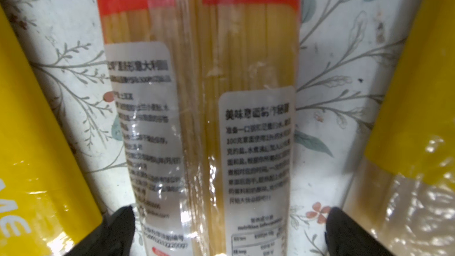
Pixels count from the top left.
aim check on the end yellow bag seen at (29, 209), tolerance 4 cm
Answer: No
